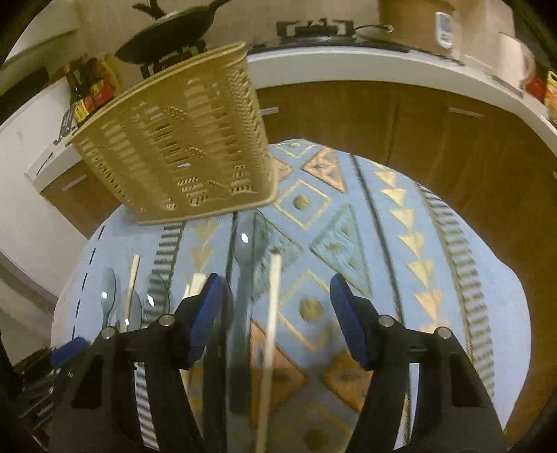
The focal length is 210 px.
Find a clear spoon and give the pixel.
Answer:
[245,251]

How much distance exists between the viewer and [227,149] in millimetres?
158

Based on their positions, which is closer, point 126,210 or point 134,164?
point 134,164

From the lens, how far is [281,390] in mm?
116

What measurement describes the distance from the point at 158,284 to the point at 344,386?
0.184m

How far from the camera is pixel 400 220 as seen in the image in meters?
0.173

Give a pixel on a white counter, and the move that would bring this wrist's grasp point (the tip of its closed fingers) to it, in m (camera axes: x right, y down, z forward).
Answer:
[383,66], offset (0.169, -0.294, 0.113)

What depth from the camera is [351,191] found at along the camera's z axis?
0.202 meters

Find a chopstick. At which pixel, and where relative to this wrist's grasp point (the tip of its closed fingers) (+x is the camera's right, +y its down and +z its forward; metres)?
(273, 307), offset (-0.004, 0.023, 0.024)

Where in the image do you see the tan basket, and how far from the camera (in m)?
(181,139), 0.144 m

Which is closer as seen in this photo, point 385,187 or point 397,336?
point 397,336

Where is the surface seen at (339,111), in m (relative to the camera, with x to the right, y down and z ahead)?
(0.111, -0.207, 0.335)

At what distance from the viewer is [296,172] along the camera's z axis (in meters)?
0.233

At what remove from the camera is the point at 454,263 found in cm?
13.7

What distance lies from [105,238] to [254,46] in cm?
43.6

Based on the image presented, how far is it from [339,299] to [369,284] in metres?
0.060

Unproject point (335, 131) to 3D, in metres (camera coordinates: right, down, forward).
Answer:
(0.110, -0.181, 0.369)

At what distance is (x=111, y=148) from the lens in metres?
0.137

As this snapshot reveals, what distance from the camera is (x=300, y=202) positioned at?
0.206m

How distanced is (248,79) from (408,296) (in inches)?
7.96

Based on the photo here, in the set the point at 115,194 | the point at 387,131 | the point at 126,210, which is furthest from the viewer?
the point at 387,131
